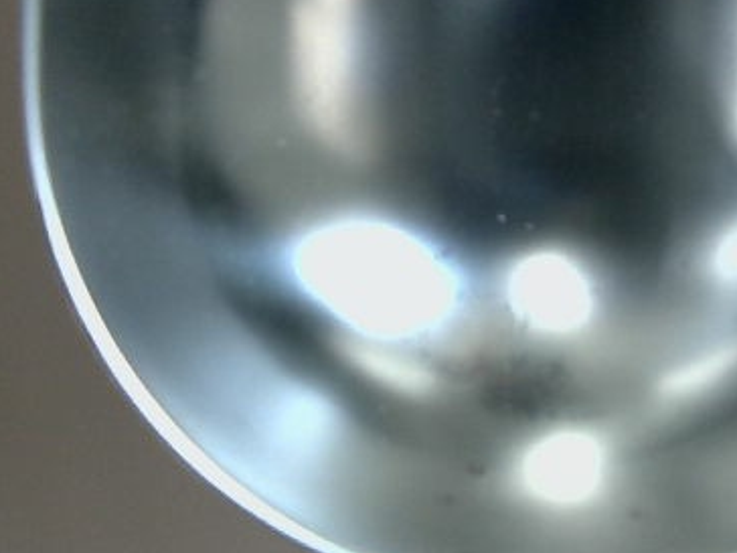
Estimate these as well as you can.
**Question:** Is the spot at 347,15 further away from the camera than the spot at 110,483? (Y/N)
**Answer:** N.

**Question:** What is the distance between the camera and the spot at 329,17?
**Answer:** 4.1 in.

**Question:** Under 1.8 in from the camera, the spot at 707,120? (Y/N)
**Answer:** N.

**Question:** What depth does the camera see the spot at 290,248 at?
**Answer:** 4.1 in.

